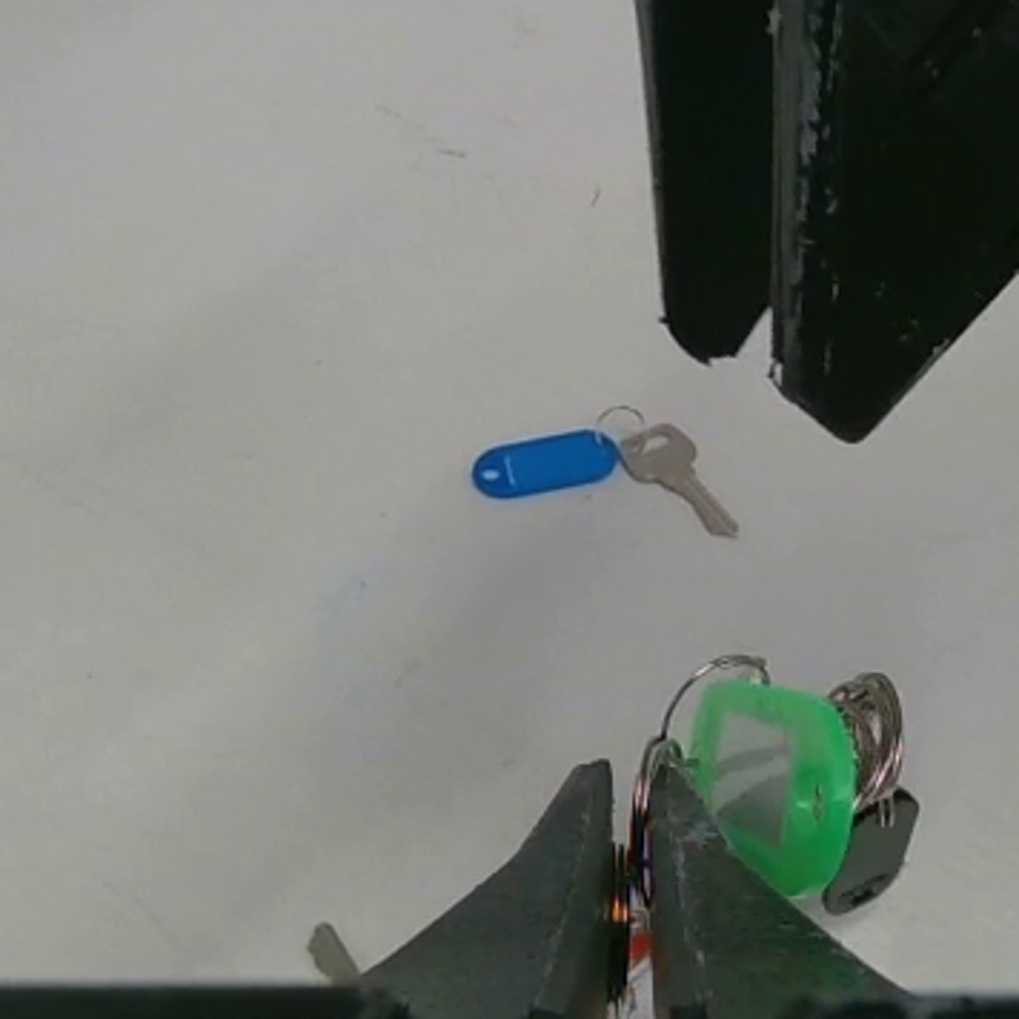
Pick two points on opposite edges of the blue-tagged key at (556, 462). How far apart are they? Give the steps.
Physical size ≈ 4.8 cm
Opposite edges: (472, 478), (616, 451)
Size in pixels = sqrt((616 - 472)^2 + (478 - 451)^2) = 147 px
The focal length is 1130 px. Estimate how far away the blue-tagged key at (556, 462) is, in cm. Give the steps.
Depth = focal length * physical size / size in pixels = 1130 * 4.8 / 147 = 36.9 cm
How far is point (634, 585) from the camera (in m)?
0.348
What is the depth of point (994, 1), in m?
0.107
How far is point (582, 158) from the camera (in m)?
0.468
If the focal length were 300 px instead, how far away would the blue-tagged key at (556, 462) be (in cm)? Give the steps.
Depth = focal length * physical size / size in pixels = 300 * 4.8 / 147 = 9.8 cm
